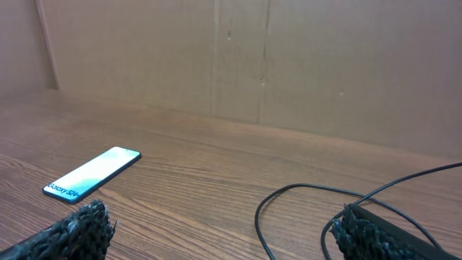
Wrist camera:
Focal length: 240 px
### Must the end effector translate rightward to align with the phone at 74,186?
nope

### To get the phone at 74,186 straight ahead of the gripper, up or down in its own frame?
The gripper should go down.

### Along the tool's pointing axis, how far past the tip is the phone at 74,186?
24.3 cm more.

